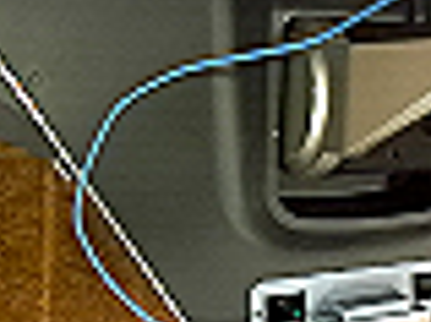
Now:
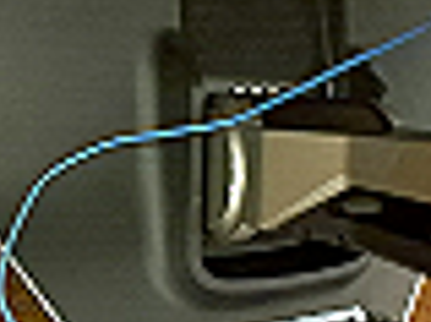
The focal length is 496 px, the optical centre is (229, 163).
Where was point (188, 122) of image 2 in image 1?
[265, 46]
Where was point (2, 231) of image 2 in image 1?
[79, 158]
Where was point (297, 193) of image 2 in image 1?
[390, 110]
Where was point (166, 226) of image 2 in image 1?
[242, 160]
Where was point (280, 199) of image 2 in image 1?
[371, 118]
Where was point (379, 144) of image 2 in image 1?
out of view
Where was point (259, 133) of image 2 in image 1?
[346, 49]
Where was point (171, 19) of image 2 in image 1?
out of view
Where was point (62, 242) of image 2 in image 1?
[137, 173]
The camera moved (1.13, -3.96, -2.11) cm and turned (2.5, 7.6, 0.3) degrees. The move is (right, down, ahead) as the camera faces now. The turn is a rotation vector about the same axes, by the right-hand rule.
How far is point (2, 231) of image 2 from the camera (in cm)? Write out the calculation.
In image 1: (79, 158)
Lens distortion: small
With the camera's turn undone = (79, 158) rotated by (-2.5, -7.6, -0.3) degrees = (4, 181)
Disparity in y = 181 - 231 = -50 px
Pixels from centre = 181 - 163 = 18 px
Depth = (focal length * move down - pixels from centre * move ahead) / disparity = (496 * (-3.96) - 18 * (-2.11)) / (-50) = (-1964.16 - (-37.98)) / (-50) = -1926.18 / (-50) = 38.5 cm
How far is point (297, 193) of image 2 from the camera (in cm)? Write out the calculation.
In image 1: (390, 110)
Lens distortion: small
With the camera's turn undone = (390, 110) rotated by (-2.5, -7.6, -0.3) degrees = (319, 133)
Disparity in y = 133 - 193 = -60 px
Pixels from centre = 133 - 163 = -30 px
Depth = (focal length * move down - pixels from centre * move ahead) / disparity = (496 * (-3.96) - (-30) * (-2.11)) / (-60) = (-1964.16 - 63.3) / (-60) = -2027.46 / (-60) = 33.8 cm
